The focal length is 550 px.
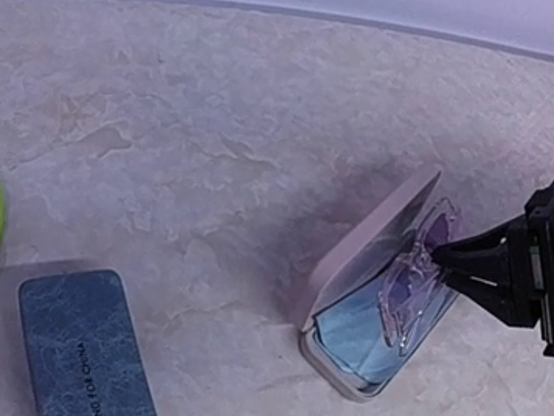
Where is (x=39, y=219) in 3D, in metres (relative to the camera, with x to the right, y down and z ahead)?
(-0.170, 0.009, 0.369)

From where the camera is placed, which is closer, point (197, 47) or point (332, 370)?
point (332, 370)

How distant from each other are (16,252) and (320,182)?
10.16 inches

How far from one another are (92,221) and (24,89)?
14.2 cm

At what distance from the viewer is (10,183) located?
376 millimetres

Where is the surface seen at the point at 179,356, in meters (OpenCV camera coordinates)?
(-0.065, 0.097, 0.350)

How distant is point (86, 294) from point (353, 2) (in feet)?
1.689

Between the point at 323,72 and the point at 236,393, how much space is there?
1.162 ft

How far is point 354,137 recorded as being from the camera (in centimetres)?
52.5

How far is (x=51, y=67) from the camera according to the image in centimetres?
44.9

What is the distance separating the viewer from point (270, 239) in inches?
16.76

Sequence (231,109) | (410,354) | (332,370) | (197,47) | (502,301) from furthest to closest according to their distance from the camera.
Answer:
(197,47)
(231,109)
(410,354)
(332,370)
(502,301)

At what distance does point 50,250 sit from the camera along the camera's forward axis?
1.179 feet

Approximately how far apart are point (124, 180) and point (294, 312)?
0.542ft

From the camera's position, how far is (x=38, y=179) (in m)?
0.386

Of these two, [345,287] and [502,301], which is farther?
[345,287]

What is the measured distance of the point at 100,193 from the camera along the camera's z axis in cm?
39.8

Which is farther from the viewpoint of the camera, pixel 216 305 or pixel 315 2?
pixel 315 2

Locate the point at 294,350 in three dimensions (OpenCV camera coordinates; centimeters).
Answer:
(1.1, 10.0, 37.9)

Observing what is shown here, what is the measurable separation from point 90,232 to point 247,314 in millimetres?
126

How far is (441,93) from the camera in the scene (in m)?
0.625

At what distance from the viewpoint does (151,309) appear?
0.362 metres

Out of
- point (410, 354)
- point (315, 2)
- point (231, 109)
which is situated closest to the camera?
point (410, 354)
